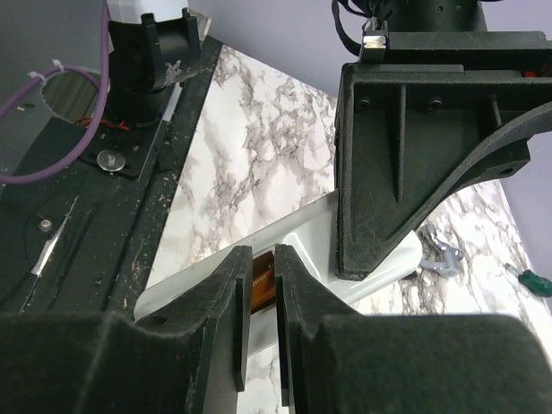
Question: Which is the closer of the two, the surface at (523, 227) or the surface at (357, 113)?
[A] the surface at (523, 227) [B] the surface at (357, 113)
Answer: B

Question: Is the surface at (258, 349) more in the foreground than the surface at (471, 302)?
[A] Yes [B] No
Answer: A

Question: Can you measure the slim orange cylindrical battery seen at (263, 287) to the surface at (246, 405)?
[A] 25 cm [B] 41 cm [C] 67 cm [D] 16 cm
Answer: A

Question: Find which of the surface at (86, 287) and the slim orange cylindrical battery seen at (263, 287) lies farther from the camera.
[A] the slim orange cylindrical battery seen at (263, 287) [B] the surface at (86, 287)
Answer: B

Question: Depth estimate for the surface at (246, 405), please.
[A] 7 cm [B] 16 cm [C] 34 cm [D] 75 cm
Answer: C

Question: what is distance of the surface at (484, 234) to the camera
[A] 115 cm [B] 68 cm
Answer: B

